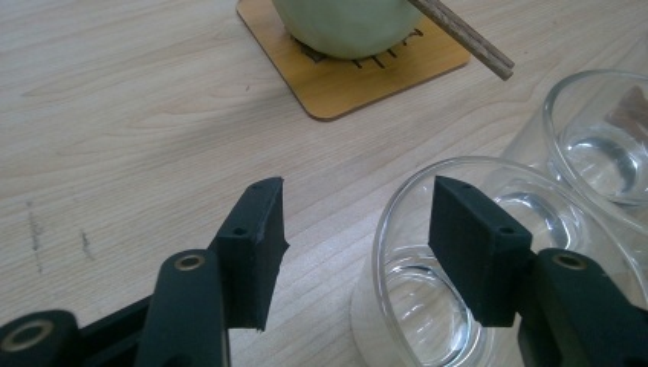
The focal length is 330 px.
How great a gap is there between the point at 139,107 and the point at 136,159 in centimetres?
4.0

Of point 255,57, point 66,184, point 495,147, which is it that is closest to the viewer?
point 66,184

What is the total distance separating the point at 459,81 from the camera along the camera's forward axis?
0.240 m

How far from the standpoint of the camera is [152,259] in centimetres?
16.5

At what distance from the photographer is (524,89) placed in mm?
242

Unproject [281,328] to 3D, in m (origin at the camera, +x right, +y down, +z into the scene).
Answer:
(-0.020, 0.067, 0.154)

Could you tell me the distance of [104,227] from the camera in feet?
0.561

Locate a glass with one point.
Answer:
(427, 305)

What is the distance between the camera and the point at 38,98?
0.680ft

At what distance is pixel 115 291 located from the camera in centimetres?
15.7

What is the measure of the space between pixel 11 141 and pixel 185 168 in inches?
4.06

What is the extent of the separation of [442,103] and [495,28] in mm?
106

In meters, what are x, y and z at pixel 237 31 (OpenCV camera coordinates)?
(-0.066, -0.115, 0.250)

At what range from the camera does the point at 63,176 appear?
0.600 feet

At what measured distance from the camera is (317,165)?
19.8 cm

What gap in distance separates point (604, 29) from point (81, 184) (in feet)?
1.349

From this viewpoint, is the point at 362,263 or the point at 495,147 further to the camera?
the point at 495,147

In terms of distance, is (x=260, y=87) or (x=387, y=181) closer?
(x=387, y=181)
